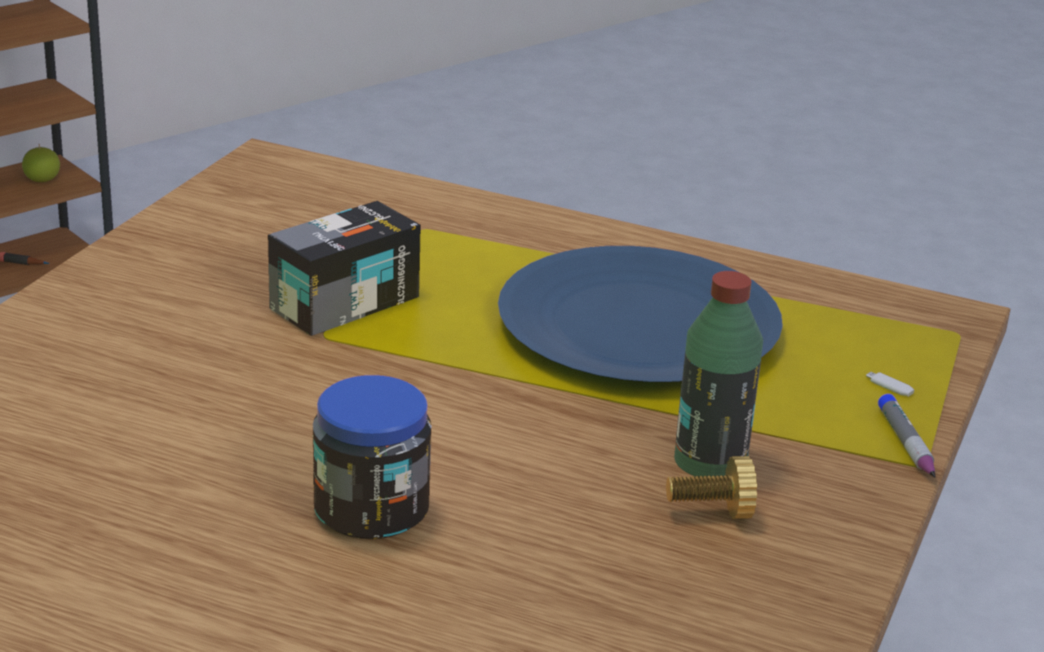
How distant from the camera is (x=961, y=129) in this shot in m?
4.38

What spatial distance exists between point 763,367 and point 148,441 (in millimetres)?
538

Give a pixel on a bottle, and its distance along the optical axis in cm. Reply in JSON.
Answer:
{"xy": [719, 380], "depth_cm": 137.6}

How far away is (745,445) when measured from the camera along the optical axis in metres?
1.42

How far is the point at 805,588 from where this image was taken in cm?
130.1

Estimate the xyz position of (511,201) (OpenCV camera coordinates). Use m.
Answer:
(-0.011, -0.130, 1.863)

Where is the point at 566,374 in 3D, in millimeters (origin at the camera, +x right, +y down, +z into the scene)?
(39, 42, 1552)

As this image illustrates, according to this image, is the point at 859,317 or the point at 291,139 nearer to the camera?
the point at 859,317

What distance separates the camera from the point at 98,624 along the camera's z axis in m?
1.23

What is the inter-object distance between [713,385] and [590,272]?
1.142ft

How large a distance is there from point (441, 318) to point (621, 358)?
0.575 ft

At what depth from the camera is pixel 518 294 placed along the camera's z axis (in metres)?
1.65

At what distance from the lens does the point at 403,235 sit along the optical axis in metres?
1.62

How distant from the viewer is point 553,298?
165.9cm

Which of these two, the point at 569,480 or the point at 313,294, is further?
the point at 313,294

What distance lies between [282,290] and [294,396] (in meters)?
0.14

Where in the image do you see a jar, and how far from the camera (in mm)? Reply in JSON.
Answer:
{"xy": [371, 456], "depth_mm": 1286}

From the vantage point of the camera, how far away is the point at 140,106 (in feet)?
13.21

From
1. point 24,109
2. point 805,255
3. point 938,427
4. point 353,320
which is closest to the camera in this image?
point 938,427
